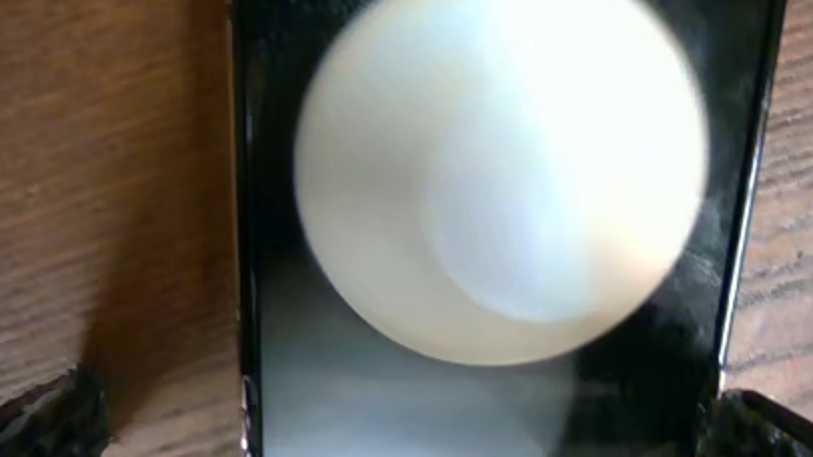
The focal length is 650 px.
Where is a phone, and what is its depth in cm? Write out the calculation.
Position in the image: (415, 451)
Edge pixels: (239, 188), (751, 188)
Size in pixels = 751 − 239 = 512 px
True size ≈ 7.2 cm
Depth = focal length × true size ÷ size in pixels = 650 × 7.2 ÷ 512 = 9.1 cm
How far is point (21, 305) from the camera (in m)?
0.092
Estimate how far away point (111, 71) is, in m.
0.086
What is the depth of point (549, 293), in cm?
9.3
